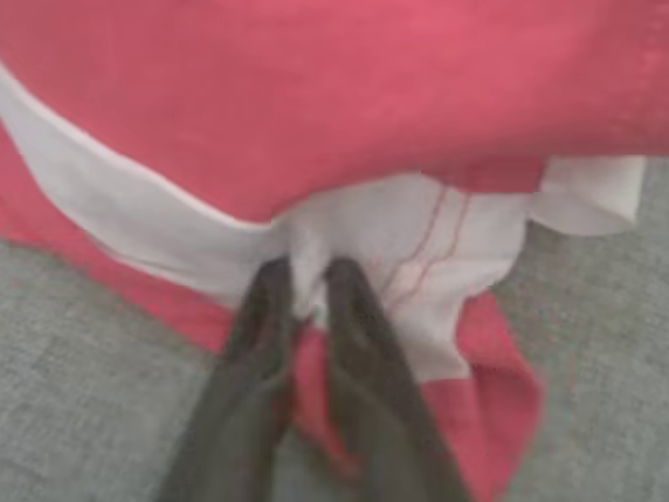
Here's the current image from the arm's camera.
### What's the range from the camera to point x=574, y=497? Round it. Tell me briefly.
Around 4 inches.

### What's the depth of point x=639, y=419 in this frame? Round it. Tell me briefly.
I'd estimate 4 inches.

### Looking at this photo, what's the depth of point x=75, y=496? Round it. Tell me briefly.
The depth is 3 inches.

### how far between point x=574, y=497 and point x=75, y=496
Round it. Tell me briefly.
That's roughly 3 inches.

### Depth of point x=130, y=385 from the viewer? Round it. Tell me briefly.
Estimated at 4 inches.

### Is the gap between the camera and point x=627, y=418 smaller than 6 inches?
yes

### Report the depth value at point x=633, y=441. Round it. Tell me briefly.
Somewhere near 4 inches.

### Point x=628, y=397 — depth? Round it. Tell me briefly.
Roughly 4 inches from the viewpoint.

